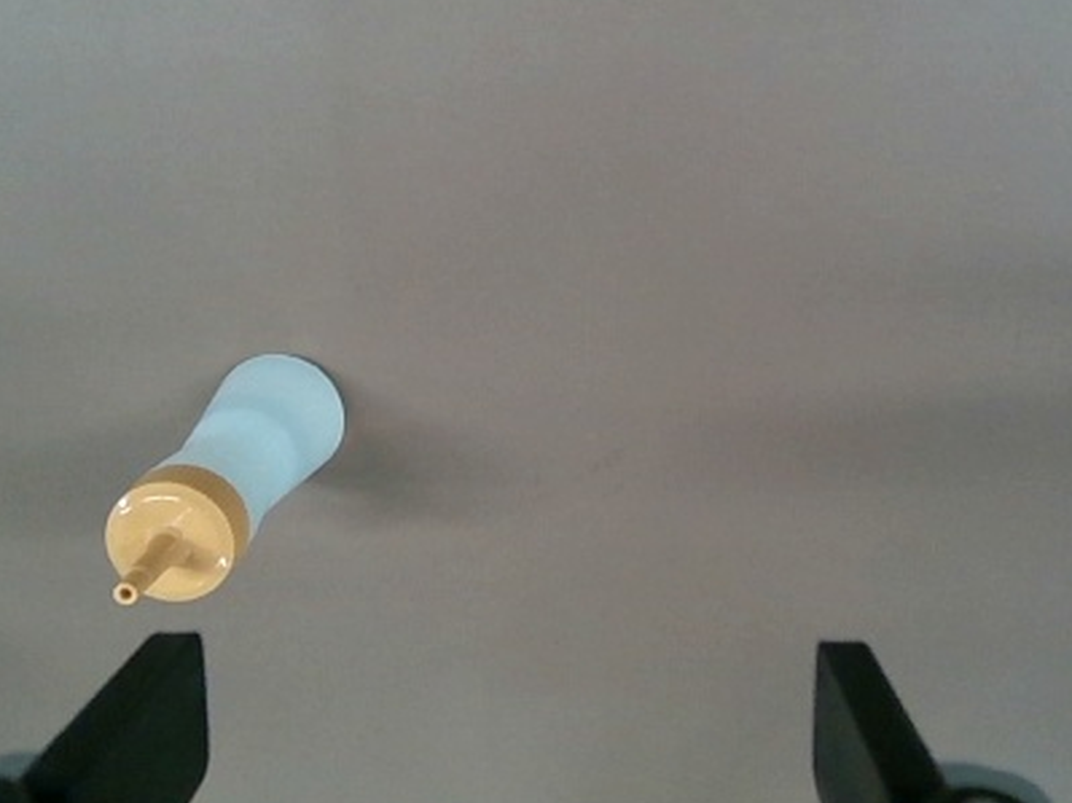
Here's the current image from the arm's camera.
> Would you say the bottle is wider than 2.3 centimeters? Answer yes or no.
yes
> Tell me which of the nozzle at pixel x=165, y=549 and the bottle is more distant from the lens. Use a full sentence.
Of the nozzle at pixel x=165, y=549 and the bottle, the one with the larger depth is the bottle.
